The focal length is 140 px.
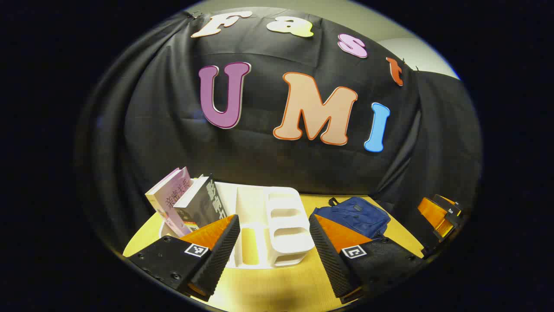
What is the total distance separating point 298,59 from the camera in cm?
38.4

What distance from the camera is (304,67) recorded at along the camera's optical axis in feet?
1.317

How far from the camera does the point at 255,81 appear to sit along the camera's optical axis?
0.421m

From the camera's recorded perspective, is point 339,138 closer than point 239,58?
No

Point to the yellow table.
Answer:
(277, 281)

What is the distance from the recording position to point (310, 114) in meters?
0.488

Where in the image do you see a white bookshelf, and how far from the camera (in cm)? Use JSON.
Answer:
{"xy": [268, 225], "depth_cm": 27.2}

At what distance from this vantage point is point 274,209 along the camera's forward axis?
32.0 cm

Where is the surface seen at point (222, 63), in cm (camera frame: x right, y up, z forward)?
(-20.8, 41.3, 37.7)

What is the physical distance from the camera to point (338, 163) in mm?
613

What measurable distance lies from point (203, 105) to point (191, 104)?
6.1 centimetres

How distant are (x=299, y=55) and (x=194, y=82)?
43.6cm

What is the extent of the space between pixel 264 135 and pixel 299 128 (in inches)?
5.53

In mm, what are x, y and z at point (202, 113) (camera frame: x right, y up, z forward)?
(-304, 210, 484)

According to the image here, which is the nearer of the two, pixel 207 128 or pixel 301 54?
pixel 301 54

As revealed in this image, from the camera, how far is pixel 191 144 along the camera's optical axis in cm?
54.7

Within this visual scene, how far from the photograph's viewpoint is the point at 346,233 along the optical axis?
0.304ft

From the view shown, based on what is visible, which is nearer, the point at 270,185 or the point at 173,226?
the point at 173,226

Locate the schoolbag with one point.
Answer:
(355, 214)

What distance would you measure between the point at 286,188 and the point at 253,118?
1.015ft
